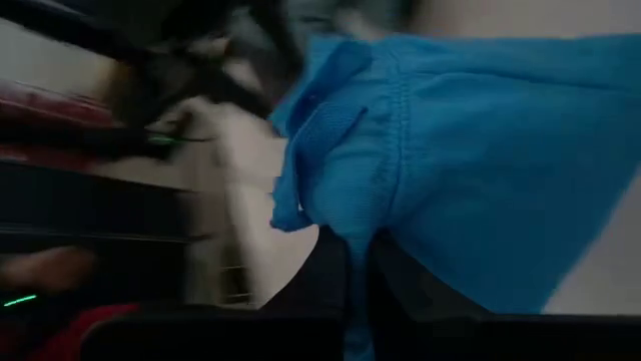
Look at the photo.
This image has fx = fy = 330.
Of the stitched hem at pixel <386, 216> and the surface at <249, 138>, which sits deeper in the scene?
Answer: The surface at <249, 138>.
